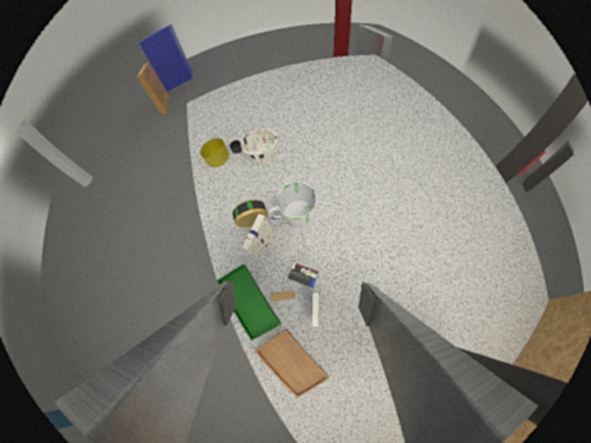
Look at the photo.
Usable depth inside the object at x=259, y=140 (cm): 5.7
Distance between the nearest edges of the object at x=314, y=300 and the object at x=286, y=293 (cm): 3.8
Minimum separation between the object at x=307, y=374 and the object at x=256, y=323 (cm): 1.6
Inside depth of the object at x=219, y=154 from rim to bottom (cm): 5.2
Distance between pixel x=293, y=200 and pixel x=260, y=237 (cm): 15.0
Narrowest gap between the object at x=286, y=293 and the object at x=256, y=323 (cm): 1.2
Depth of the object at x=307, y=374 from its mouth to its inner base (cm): 1.5
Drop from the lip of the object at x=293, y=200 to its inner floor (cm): 8.5
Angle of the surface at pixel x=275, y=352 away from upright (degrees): 90
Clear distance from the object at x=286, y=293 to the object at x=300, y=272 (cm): 2.0
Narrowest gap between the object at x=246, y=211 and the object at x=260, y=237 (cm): 2.4
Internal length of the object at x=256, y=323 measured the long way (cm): 16.4
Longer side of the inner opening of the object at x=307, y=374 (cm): 15.2
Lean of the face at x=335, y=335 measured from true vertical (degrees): 90
